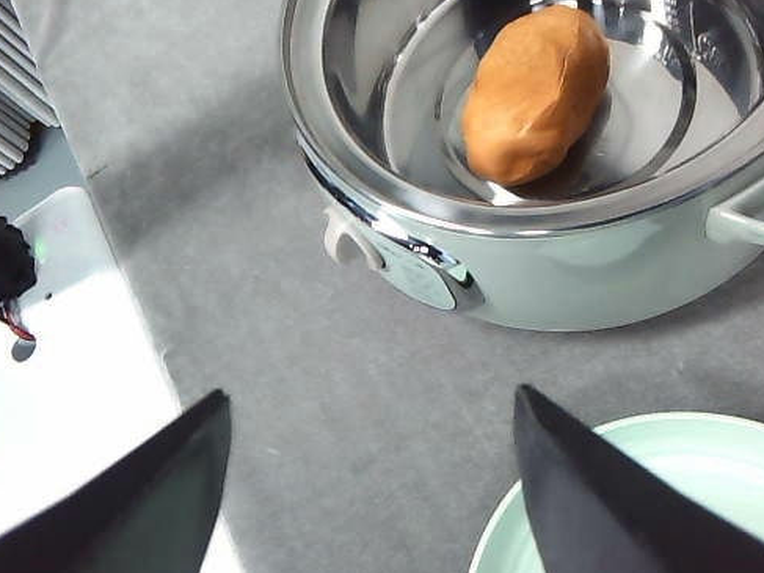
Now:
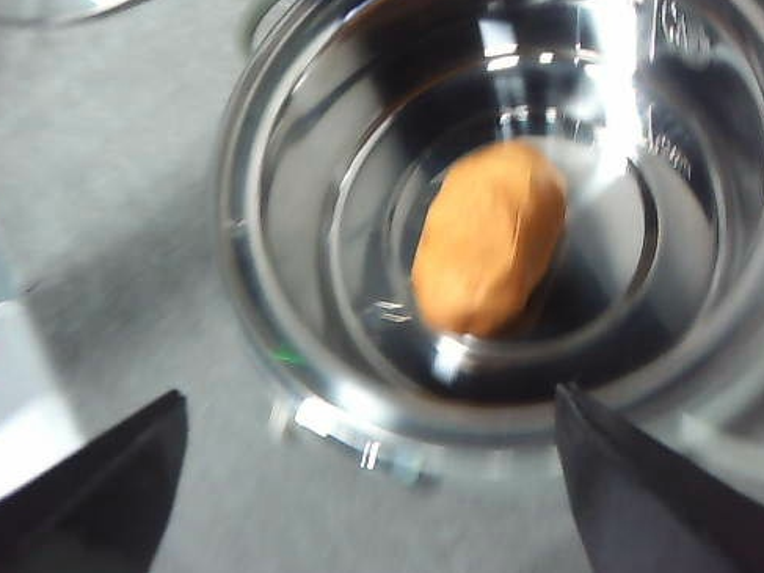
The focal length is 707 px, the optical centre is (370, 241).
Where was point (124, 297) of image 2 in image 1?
[183, 179]
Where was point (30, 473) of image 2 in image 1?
[88, 331]
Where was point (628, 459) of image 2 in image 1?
on the gripper
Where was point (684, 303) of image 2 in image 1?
hidden
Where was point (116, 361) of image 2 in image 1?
[173, 235]
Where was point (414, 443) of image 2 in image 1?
[462, 231]
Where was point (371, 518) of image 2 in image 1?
[407, 367]
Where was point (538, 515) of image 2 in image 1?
[566, 363]
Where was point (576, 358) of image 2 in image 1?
hidden
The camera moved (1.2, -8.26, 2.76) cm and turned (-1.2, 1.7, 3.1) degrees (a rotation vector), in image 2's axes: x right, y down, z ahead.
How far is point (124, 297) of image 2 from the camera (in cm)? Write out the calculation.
In image 1: (183, 179)
Lens distortion: small
Corrected for the turn = (183, 179) rotated by (1.2, -1.7, -3.1) degrees = (156, 174)
Disparity in y = 174 - 297 = -123 px
Pixels from centre = 174 - 241 = -67 px
Depth = (focal length * move down - pixels from centre * move ahead) / disparity = (707 * (-8.26) - (-67) * 2.76) / (-123) = (-5839.82 - (-184.92)) / (-123) = -5654.9 / (-123) = 46.0 cm
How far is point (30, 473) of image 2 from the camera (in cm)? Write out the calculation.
In image 1: (88, 331)
Lens distortion: small
Corrected for the turn = (88, 331) rotated by (1.2, -1.7, -3.1) degrees = (69, 333)
Disparity in y = 333 - 473 = -140 px
Pixels from centre = 333 - 241 = 92 px
Depth = (focal length * move down - pixels from centre * move ahead) / disparity = (707 * (-8.26) - 92 * 2.76) / (-140) = (-5839.82 - 253.92) / (-140) = -6093.74 / (-140) = 43.5 cm
